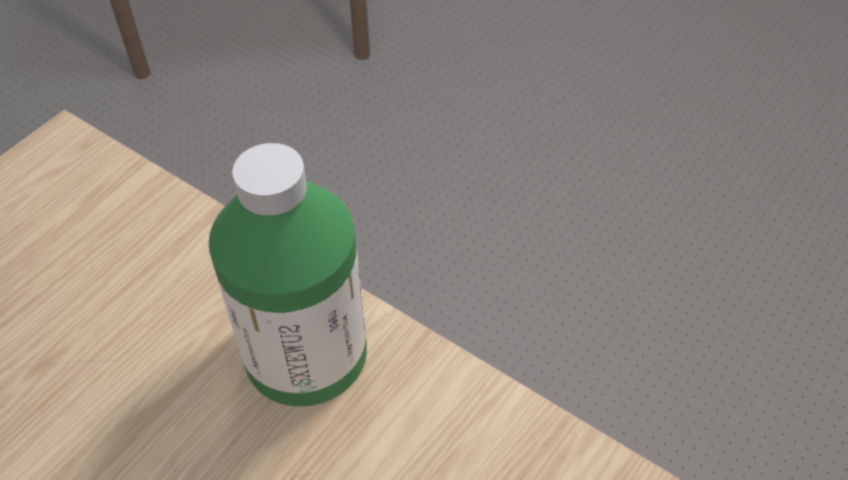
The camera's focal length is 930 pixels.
Relative to the bottle at pixel (290, 280), how far back does the spot at pixel (838, 345) sit? Answer: Something like 0.846 m.
i need the depth for the spot at pixel (282, 243) Answer: Close to 0.405 m.
What's the depth of the spot at pixel (282, 357) in this frame? Answer: 0.453 m.
